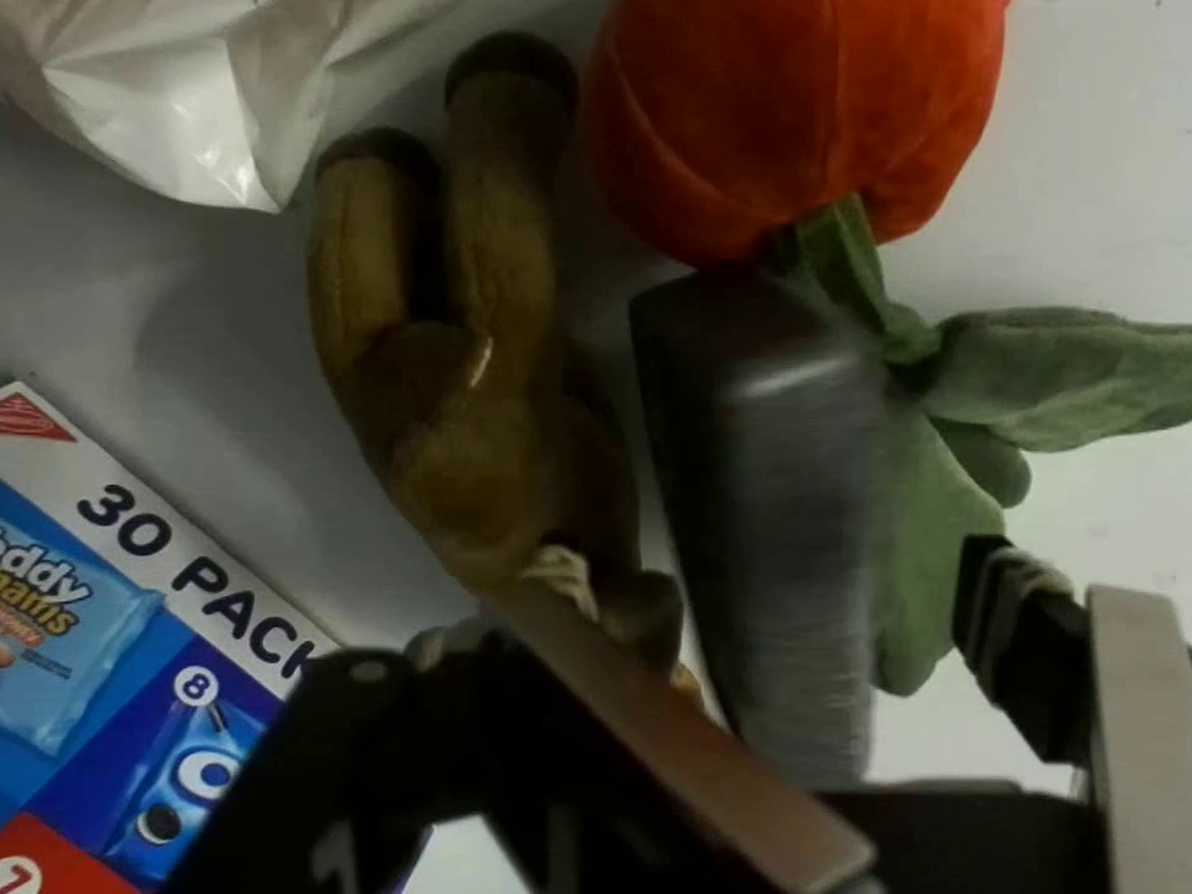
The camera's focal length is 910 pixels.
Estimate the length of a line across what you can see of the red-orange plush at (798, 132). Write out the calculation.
Physical size ~ 7.6 cm
Endpoints: (587, 132), (981, 132)
Size in pixels = 981 - 587 = 394 px
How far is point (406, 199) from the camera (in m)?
0.218
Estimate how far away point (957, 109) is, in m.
0.165
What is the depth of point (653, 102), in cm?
16.7
